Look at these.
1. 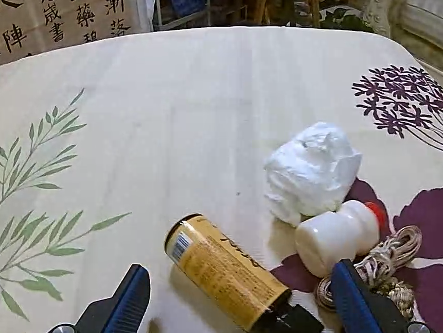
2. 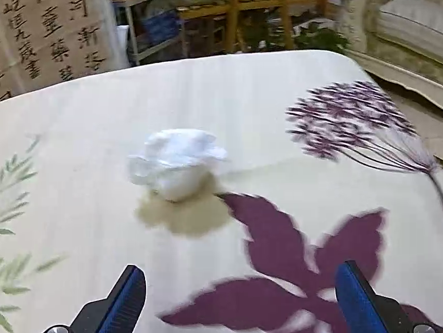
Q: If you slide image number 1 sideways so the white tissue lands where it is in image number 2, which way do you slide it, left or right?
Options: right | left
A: left
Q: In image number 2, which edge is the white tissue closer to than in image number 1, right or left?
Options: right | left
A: left
